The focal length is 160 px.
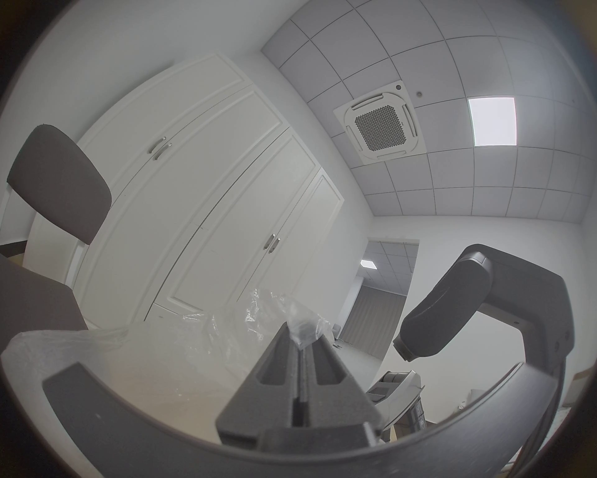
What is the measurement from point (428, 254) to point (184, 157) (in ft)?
9.636

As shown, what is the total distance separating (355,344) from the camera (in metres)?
5.487

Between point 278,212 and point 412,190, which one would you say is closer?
point 278,212

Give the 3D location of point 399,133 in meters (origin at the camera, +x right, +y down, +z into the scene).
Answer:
(1.180, -1.237, 1.469)

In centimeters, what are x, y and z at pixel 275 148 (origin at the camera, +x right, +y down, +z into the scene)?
(-14.5, -58.4, 94.7)

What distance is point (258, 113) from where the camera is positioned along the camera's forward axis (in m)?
0.839

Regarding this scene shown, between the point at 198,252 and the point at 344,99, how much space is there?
2.158 meters

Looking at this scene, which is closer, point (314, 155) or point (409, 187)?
point (314, 155)

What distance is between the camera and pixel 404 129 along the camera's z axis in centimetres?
139.8

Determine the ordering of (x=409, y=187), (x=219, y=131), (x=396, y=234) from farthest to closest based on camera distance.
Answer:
1. (x=396, y=234)
2. (x=409, y=187)
3. (x=219, y=131)

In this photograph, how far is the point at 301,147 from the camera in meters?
1.082

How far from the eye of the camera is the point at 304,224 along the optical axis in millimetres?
1155

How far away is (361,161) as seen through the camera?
218.1 centimetres

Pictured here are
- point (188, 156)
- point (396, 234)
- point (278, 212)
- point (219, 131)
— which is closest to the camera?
point (188, 156)

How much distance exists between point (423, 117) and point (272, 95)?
5.511ft

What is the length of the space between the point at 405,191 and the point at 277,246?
2.306 metres

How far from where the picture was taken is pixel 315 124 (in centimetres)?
188.8

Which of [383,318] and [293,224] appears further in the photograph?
[383,318]

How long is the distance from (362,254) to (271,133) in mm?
2503

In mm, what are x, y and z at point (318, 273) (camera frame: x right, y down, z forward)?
(262, 447, 2090)

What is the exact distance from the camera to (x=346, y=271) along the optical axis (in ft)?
8.299

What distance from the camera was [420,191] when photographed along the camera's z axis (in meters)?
2.013

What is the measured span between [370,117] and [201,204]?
1.968 metres
